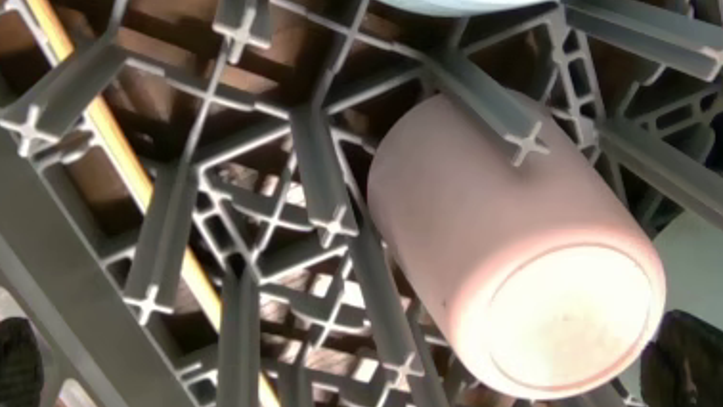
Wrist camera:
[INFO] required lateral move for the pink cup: right
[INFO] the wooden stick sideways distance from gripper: left 3 in
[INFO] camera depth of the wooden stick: 9 in
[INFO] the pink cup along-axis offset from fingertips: 2 in
